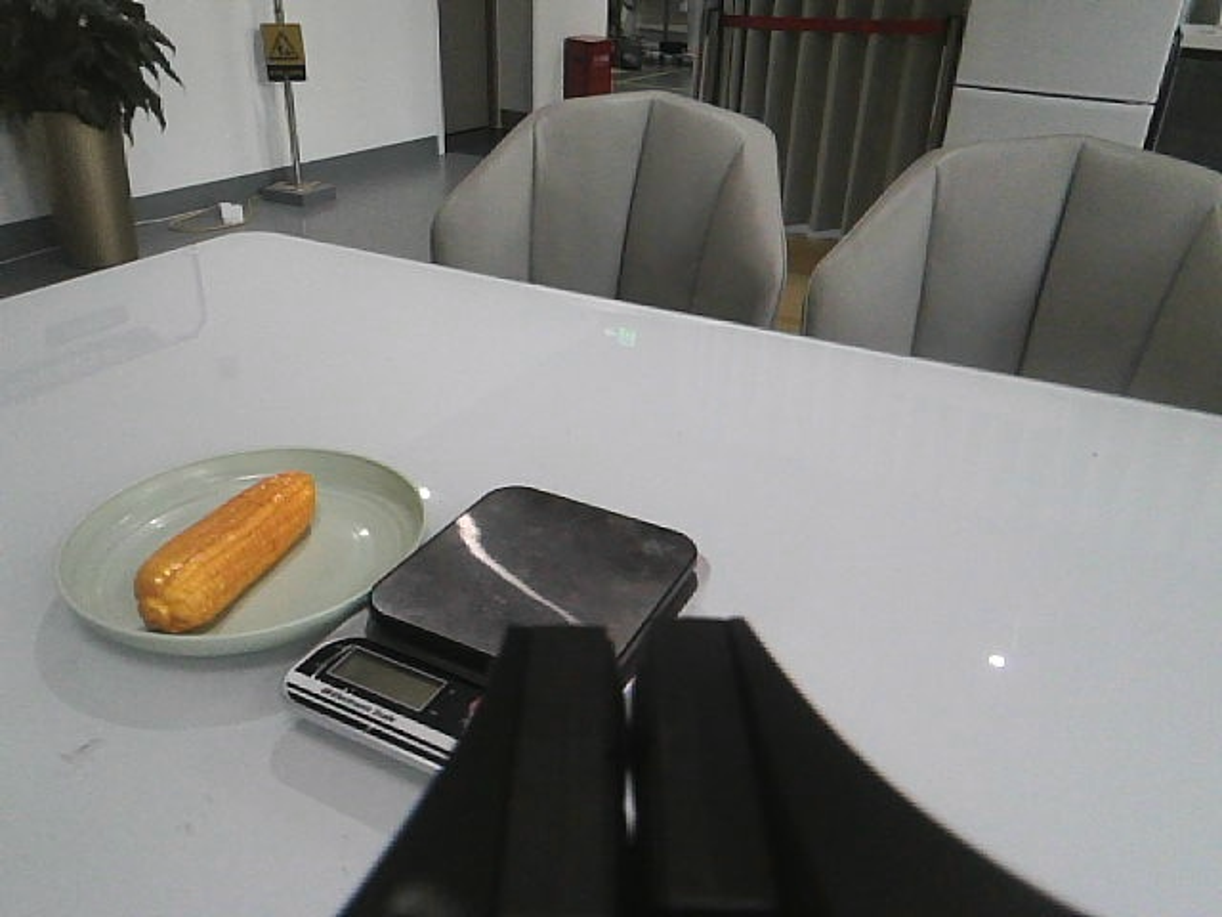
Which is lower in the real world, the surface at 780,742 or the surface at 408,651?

The surface at 408,651

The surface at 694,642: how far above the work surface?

~25.9 cm

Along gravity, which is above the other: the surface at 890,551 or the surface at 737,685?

The surface at 737,685

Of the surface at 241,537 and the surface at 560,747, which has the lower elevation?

The surface at 241,537

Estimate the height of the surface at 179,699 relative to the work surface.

~0.0 cm

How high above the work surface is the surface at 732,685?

~26.1 cm

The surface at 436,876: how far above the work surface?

~26.7 cm

